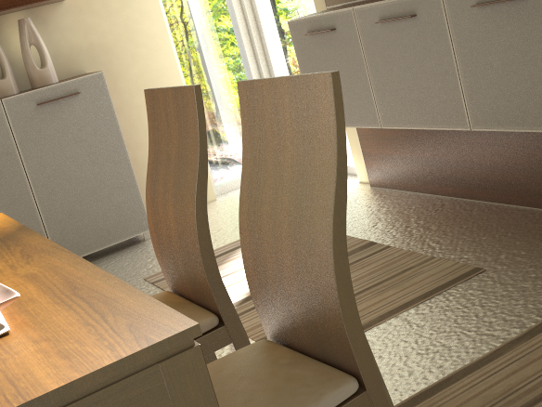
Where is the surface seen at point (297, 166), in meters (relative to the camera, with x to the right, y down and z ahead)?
(0.05, -0.07, 1.56)

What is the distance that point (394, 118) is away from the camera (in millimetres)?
3665

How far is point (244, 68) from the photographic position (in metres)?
5.58

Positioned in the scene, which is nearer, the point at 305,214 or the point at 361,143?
the point at 305,214

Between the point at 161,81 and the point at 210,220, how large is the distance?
96 centimetres

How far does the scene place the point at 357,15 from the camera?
3.64 m

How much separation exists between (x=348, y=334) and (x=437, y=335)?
1250 mm

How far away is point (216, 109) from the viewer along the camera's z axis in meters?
5.51

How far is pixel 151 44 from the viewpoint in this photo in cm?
515

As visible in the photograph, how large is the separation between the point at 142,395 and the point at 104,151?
3784mm

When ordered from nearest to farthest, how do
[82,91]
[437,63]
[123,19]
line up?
[437,63], [82,91], [123,19]

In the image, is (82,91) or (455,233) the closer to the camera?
(455,233)

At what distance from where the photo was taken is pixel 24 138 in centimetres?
451

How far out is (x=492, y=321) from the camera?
2.65 m

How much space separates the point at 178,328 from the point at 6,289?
1.36 feet

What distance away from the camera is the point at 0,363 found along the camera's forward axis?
1136mm

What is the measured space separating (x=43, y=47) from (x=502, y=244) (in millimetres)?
2790

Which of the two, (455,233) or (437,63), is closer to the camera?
(437,63)

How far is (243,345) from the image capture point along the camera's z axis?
2057 mm

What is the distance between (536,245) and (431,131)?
104 centimetres

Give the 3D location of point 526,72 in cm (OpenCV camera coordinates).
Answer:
(91, -47, 287)

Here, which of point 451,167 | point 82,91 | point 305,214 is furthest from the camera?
point 82,91

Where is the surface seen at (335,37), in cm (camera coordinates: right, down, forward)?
(31, -78, 386)
